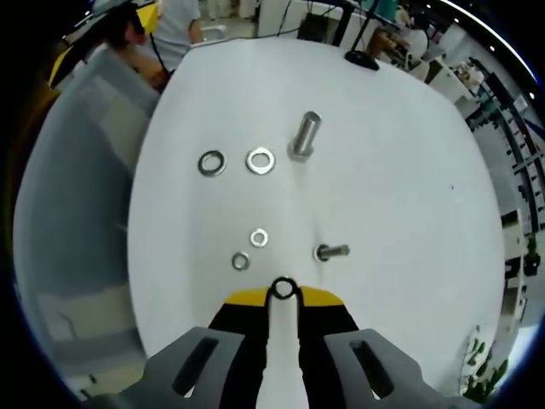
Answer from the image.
(1) Which lies at the greater depth: the surface at (299, 213) or the surface at (398, 127)?
Solution: the surface at (398, 127)
(2) Compute the depth of the surface at (220, 193) in camera coordinates. Use inches.
Solution: roughly 7.7 inches
(3) depth of the surface at (315, 158)
Use inches.
Solution: roughly 8.7 inches
